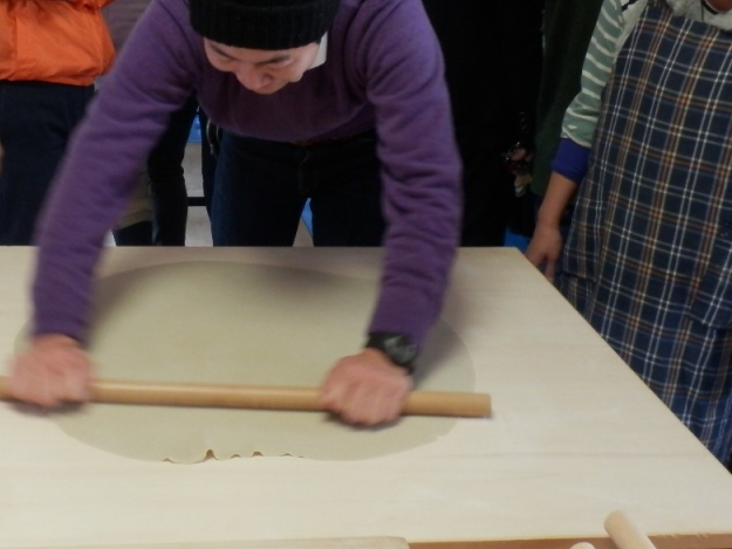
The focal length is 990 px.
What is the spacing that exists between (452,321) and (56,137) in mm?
1098

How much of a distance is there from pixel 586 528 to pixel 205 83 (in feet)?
2.12

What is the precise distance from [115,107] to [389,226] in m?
0.33

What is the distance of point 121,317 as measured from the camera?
1.17m

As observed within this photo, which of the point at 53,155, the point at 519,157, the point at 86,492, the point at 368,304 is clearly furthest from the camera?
the point at 519,157

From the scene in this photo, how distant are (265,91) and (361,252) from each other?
0.42m

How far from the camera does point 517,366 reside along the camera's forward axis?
1.14 metres

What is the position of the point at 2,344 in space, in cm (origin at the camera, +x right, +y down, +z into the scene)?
(-41, 8, 109)

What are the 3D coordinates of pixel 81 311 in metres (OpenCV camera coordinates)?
(-0.31, 0.04, 1.05)

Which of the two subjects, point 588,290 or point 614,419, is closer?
point 614,419

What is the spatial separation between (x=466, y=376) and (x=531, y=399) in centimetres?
7

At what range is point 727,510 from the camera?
91 cm

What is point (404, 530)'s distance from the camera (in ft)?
2.78

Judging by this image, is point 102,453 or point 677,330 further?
point 677,330

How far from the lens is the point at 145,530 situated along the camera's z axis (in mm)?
813

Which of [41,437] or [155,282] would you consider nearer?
[41,437]

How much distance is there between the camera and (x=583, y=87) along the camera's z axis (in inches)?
62.1

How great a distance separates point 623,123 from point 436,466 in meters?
0.75

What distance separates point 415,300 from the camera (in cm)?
106

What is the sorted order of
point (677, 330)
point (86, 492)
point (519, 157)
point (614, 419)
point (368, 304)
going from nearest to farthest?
point (86, 492), point (614, 419), point (368, 304), point (677, 330), point (519, 157)

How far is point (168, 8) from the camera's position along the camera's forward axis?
1.08 meters

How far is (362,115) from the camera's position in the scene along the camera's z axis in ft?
4.60

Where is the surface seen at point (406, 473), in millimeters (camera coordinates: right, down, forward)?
(35, 179, 926)
